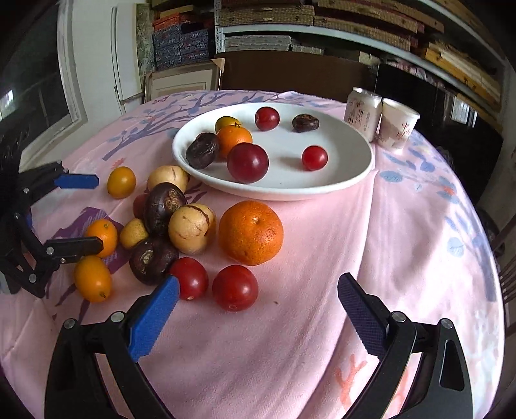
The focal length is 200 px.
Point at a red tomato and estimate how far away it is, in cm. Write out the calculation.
Position in the image: (234, 287)
Endpoints: (224, 267), (245, 309)
Size in the image = sqrt((245 - 224)**2 + (309 - 267)**2) = 47 px
Physical size ~ 2.9 cm
Depth = focal length * physical size / size in the image = 200 * 2.9 / 47 = 12.3 cm
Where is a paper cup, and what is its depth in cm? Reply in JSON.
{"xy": [398, 124], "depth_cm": 23.7}
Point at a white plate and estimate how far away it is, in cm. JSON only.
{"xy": [355, 151], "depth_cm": 22.9}
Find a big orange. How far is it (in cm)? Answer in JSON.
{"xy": [251, 233], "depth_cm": 12.6}
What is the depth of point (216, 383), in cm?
8.9
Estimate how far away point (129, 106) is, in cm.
106.3
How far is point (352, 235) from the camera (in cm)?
16.5
